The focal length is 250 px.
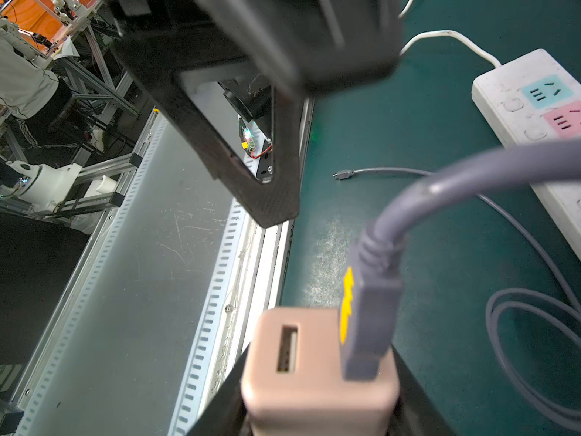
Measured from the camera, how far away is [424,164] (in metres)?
0.314

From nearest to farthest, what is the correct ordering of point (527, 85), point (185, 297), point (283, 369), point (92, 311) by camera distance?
point (283, 369) < point (527, 85) < point (185, 297) < point (92, 311)

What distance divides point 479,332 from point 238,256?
321 mm

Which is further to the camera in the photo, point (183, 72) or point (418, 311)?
point (418, 311)

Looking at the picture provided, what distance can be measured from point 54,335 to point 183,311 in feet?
1.176

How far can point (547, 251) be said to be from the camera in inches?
8.56

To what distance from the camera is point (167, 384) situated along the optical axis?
374 mm

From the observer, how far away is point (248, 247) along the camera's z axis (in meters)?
0.403

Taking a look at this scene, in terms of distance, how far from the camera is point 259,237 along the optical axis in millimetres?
400

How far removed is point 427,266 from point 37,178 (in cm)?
95.7

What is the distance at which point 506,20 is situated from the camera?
34.2 centimetres

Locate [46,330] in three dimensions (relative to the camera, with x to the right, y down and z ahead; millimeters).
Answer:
(-515, 222, 591)

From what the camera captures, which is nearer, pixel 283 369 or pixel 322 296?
pixel 283 369

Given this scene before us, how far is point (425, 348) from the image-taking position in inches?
9.35

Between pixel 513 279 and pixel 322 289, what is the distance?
20.0cm

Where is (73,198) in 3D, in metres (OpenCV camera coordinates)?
(-0.619, -0.053, 0.783)

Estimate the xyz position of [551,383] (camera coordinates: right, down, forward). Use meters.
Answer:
(0.213, 0.127, 0.185)

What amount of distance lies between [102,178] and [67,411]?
51.7 centimetres

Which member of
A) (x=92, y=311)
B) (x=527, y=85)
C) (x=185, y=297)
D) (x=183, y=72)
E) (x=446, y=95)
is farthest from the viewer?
(x=92, y=311)

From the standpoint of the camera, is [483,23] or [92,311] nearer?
[483,23]

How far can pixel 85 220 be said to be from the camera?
74.2 centimetres

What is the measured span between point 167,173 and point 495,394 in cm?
68.4

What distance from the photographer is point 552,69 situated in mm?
248
